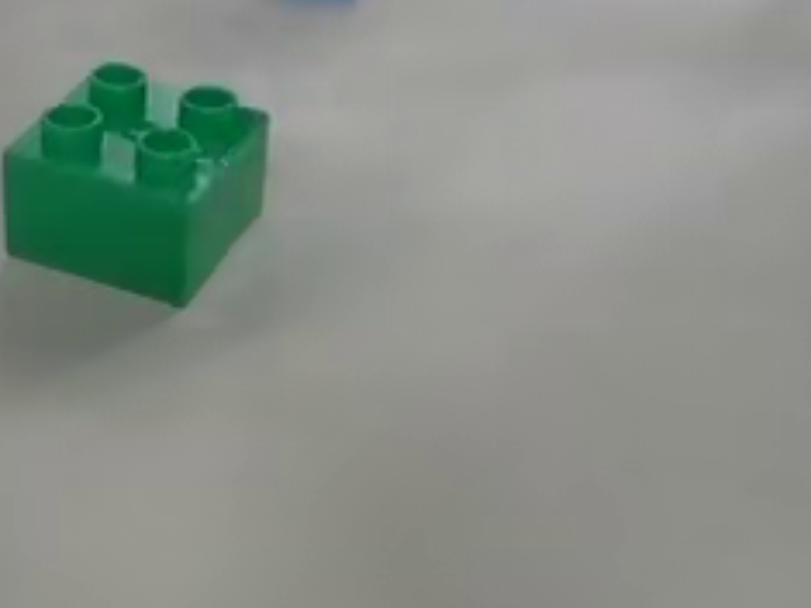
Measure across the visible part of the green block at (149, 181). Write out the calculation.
Actual span ≈ 4.1 cm
Edge pixels: (15, 141), (257, 214)
Span in the image = sqrt((257 - 15)^2 + (214 - 141)^2) = 253 px
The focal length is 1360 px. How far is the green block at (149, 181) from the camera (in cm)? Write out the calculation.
Depth = focal length * actual span / span in the image = 1360 * 4.1 / 253 = 22.0 cm
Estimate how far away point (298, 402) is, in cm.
19.7
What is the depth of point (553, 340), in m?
0.214
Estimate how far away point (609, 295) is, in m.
0.225
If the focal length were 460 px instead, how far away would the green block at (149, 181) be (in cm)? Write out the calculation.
Depth = focal length * actual span / span in the image = 460 * 4.1 / 253 = 7.5 cm
